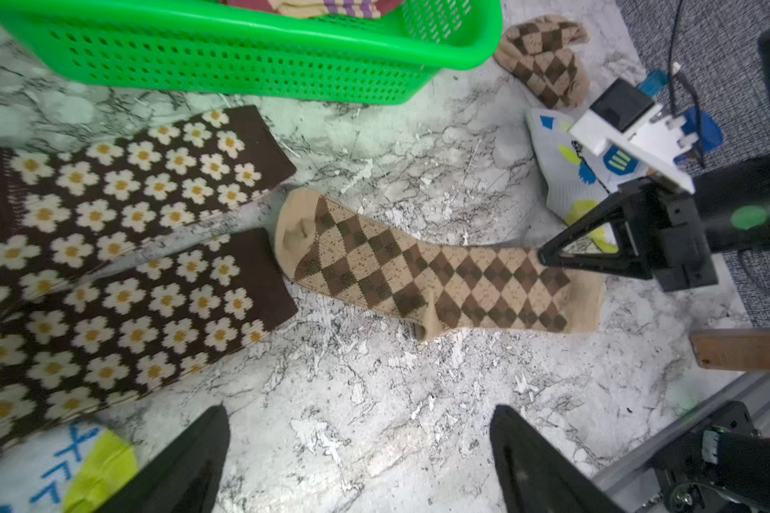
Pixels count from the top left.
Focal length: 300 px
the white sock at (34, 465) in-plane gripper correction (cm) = left: 16.4, then down: 7.2
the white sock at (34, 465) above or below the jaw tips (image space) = below
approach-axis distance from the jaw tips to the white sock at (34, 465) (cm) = 2.7
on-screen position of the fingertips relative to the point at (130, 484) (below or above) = above
